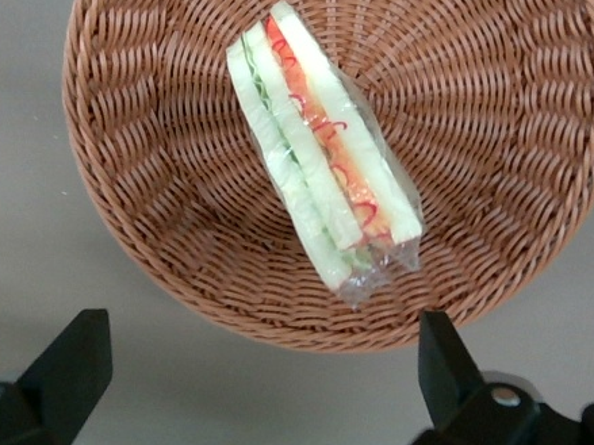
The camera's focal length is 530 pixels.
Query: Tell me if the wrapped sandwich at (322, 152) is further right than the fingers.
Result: yep
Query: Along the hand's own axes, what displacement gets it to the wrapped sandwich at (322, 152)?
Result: right by 0.019 meters, up by 0.039 meters and forward by 0.081 meters
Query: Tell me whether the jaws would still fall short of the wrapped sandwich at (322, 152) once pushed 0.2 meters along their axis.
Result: nope
